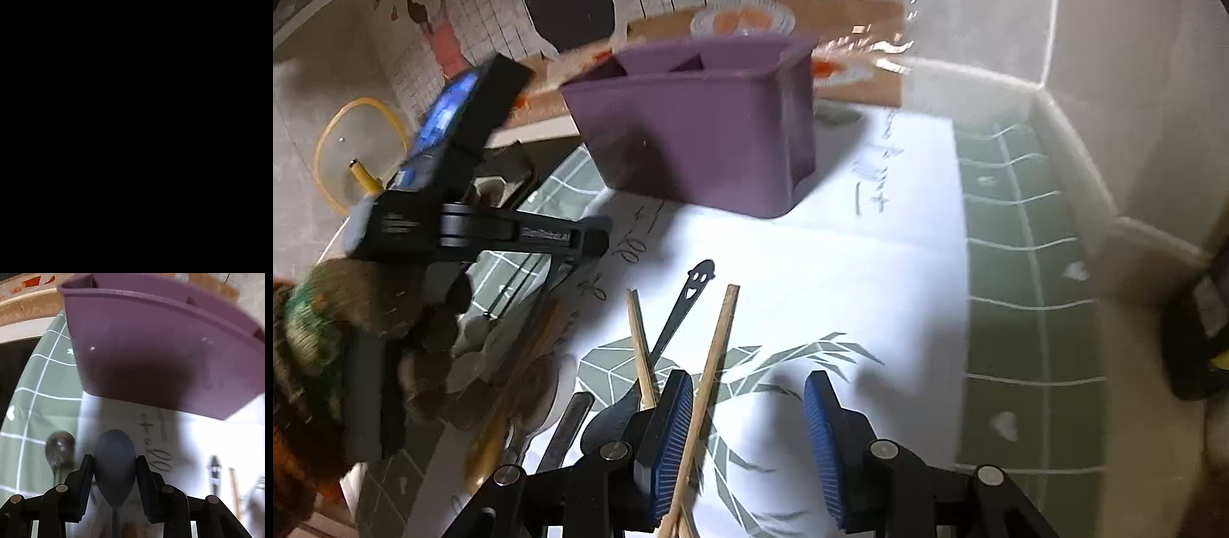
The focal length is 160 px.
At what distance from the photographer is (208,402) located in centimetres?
13.2

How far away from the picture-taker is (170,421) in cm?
15.0

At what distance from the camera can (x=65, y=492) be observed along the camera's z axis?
6.7 centimetres

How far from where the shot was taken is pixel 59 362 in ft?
0.524

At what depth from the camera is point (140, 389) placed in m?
0.131

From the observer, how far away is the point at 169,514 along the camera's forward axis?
0.060 meters

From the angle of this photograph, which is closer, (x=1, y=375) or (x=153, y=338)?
(x=153, y=338)

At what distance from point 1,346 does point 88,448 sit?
0.220m

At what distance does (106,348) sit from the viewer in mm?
97

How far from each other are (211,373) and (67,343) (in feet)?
0.561

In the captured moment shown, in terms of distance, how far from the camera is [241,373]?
94 millimetres

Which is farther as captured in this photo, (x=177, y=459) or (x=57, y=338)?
(x=57, y=338)

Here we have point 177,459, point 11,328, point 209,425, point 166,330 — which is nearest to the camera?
point 166,330

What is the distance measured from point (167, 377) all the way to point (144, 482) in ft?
0.245

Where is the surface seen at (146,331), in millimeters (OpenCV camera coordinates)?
(9, -42, 81)

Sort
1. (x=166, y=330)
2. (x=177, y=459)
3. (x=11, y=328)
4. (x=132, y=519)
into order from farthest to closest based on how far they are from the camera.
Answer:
(x=11, y=328)
(x=177, y=459)
(x=132, y=519)
(x=166, y=330)

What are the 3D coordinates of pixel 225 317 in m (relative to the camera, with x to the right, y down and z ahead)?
(0.100, -0.093, 0.122)

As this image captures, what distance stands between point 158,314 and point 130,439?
0.097m

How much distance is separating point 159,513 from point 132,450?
0.061 m

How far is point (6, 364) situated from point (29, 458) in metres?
0.138

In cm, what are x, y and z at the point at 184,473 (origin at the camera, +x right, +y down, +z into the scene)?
(5.0, 6.1, 12.8)

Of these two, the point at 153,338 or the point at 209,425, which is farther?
the point at 209,425

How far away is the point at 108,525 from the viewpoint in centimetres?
9.7
